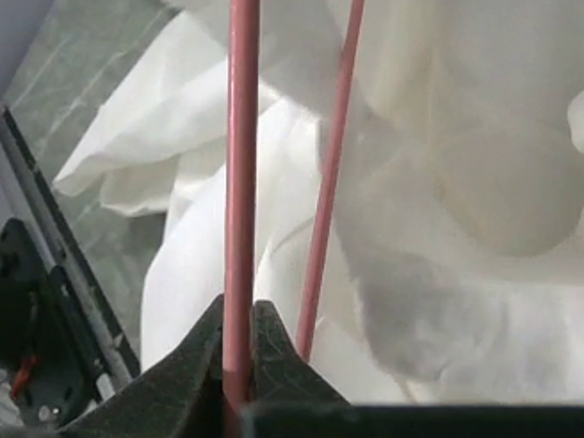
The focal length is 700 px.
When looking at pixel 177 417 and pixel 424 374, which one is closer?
pixel 177 417

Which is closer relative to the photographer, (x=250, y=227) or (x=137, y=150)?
(x=250, y=227)

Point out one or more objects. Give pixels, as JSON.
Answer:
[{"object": "thin pink wire hanger", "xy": [244, 72]}]

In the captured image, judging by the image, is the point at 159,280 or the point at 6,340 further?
the point at 6,340

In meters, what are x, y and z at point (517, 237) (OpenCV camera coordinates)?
(0.076, 0.006, 0.238)

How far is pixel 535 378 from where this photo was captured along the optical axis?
18.7 cm

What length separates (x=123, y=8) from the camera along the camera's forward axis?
0.55 meters

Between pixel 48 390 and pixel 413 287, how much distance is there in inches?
13.86

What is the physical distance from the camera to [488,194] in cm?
23.8

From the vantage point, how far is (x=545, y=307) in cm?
19.4

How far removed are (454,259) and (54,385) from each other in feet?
1.13

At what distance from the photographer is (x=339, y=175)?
20.2 cm

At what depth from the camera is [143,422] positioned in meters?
0.08

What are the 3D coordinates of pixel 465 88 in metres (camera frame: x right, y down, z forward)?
(0.056, -0.042, 0.229)

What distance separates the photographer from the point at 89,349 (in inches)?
18.23

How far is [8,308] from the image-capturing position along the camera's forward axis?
0.48 metres

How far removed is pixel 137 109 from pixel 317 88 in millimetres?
224
